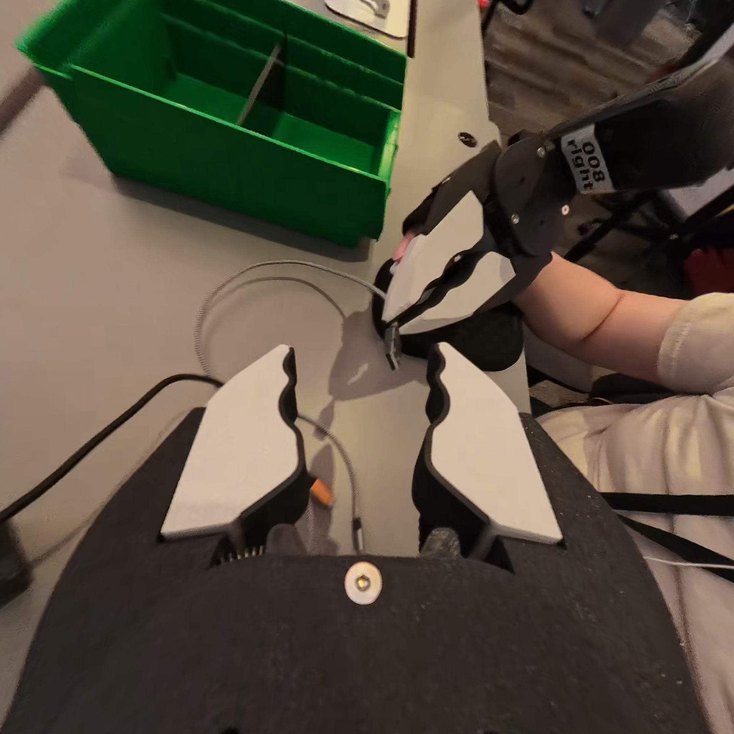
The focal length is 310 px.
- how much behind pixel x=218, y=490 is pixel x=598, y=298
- 298 millimetres
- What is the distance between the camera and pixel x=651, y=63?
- 2899 millimetres
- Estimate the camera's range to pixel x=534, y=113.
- 2016 millimetres
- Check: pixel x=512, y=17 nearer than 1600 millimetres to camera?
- No
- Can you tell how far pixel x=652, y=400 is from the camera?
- 499 millimetres
